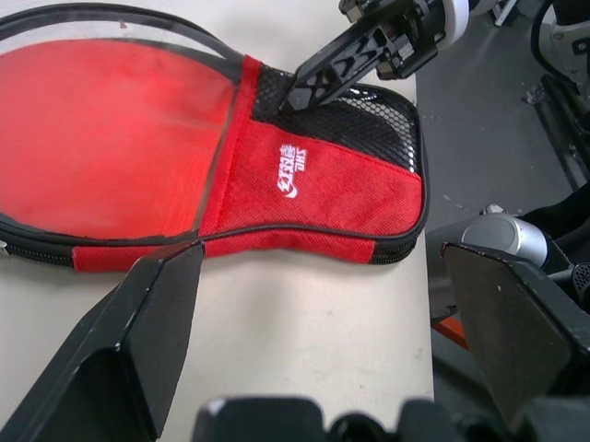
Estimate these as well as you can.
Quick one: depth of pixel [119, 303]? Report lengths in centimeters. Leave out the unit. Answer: 7
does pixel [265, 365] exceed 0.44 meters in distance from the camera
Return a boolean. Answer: false
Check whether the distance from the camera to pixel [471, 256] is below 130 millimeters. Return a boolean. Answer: true
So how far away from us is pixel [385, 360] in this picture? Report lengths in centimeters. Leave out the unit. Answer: 20
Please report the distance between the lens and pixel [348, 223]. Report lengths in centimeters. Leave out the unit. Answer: 21
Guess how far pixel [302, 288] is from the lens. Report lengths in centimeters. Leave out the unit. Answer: 20
